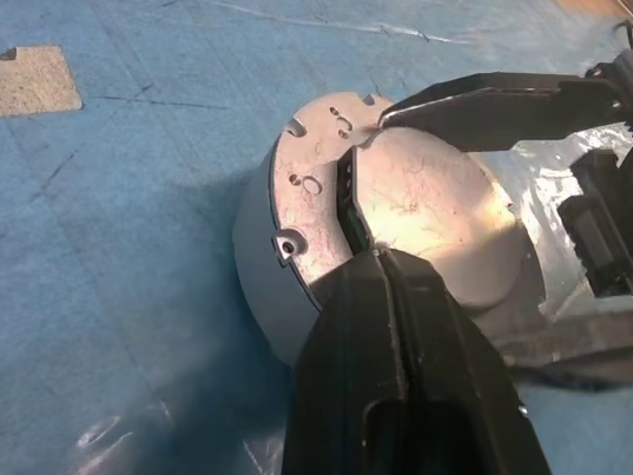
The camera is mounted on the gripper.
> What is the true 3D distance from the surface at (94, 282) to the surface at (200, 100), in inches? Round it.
roughly 3in
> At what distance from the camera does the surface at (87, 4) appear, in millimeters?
roughly 157mm
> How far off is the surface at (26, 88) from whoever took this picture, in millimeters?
roughly 130mm
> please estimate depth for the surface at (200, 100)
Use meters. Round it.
roughly 0.16m
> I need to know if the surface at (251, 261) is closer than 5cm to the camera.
no
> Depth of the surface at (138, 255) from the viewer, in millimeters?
roughly 121mm
